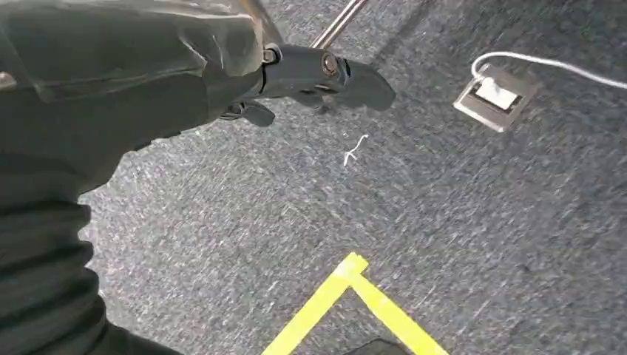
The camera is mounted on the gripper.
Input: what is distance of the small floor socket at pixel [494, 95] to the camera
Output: Looks like 32.8 cm.
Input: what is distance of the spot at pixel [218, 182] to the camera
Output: Looks like 40.8 cm.
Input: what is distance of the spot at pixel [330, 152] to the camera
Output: Looks like 36.9 cm.
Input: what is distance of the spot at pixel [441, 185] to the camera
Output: Looks like 33.2 cm.
